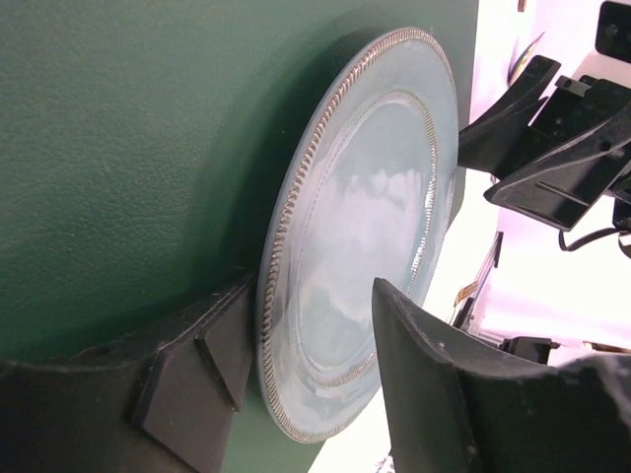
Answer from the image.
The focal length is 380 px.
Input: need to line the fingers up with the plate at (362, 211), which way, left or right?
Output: Right.
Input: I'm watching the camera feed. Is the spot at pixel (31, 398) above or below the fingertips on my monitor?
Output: Below.
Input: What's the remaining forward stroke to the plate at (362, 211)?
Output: About 2.3 in.
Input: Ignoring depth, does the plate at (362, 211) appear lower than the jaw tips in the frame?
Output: No.
